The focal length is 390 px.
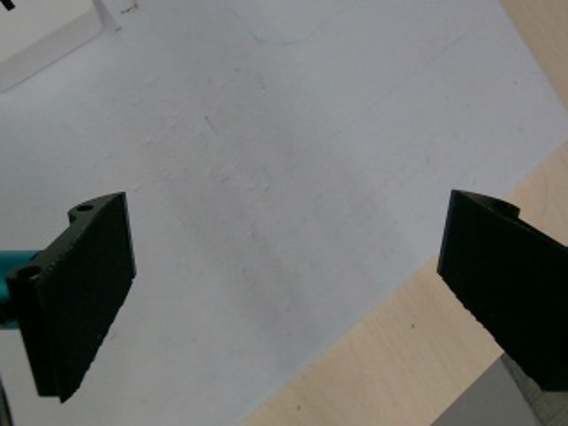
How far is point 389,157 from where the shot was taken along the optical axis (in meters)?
0.306

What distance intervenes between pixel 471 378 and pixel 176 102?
1.059ft

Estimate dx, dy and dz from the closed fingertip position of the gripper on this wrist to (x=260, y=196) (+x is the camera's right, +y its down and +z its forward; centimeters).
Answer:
(-1.6, -1.8, 16.4)

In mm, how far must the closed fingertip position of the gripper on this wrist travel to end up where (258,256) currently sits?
164

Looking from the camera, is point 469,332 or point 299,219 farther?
point 469,332

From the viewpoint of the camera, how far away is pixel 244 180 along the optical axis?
10.77 inches

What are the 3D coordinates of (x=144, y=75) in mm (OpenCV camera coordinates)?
(-96, -95, 257)

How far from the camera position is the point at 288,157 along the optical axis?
0.930 ft

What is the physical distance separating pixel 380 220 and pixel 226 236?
11.9 cm

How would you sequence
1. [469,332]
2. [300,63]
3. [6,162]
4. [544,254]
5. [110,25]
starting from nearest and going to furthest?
[544,254]
[6,162]
[110,25]
[300,63]
[469,332]

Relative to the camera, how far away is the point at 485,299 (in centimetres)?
9.1

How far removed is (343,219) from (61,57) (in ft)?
0.740

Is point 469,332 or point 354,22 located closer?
point 354,22

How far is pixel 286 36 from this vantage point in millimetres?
287

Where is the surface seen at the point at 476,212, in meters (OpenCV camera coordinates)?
(0.044, 0.000, 0.093)

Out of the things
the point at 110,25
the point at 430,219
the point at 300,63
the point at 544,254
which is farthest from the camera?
the point at 430,219

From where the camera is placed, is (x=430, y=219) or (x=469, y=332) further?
(x=469, y=332)

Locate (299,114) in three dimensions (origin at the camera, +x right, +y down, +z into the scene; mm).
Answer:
(10, -73, 287)

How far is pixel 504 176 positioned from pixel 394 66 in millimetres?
129

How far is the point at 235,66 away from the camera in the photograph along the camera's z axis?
10.84 inches

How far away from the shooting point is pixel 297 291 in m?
0.281

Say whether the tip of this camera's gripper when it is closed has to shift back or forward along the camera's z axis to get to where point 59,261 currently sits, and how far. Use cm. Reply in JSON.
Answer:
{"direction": "back", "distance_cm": 4.7}

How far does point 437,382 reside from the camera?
1.069 ft

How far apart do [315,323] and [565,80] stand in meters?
0.321

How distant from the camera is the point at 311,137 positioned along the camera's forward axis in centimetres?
28.9

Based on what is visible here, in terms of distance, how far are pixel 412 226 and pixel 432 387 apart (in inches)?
5.29

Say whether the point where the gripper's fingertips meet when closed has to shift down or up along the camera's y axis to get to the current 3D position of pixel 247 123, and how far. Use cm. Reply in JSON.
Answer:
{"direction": "up", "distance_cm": 7.1}
